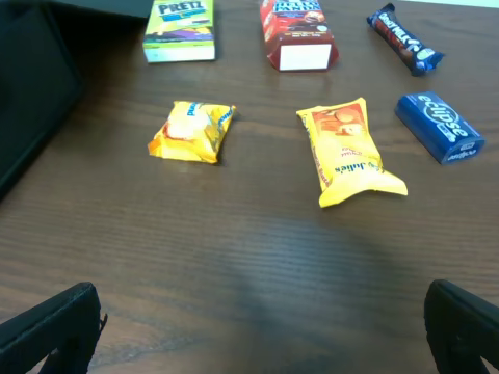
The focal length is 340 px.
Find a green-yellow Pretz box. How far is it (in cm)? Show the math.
Position in the image: (180, 27)
Opposite edges: (146, 31), (212, 31)
Size in pixels = 212 - 146 = 66 px
Real size ~ 7.6 cm
Distance from the camera = focal length * real size / size in pixels = 340 * 7.6 / 66 = 39.2 cm
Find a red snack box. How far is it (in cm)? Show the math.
Position in the image: (299, 45)
Opposite edges: (264, 35), (332, 35)
Size in pixels = 332 - 264 = 68 px
Real size ~ 7.6 cm
Distance from the camera = focal length * real size / size in pixels = 340 * 7.6 / 68 = 38.0 cm
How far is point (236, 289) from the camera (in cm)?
22.1
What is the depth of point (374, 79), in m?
0.381
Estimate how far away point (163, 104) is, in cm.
34.1
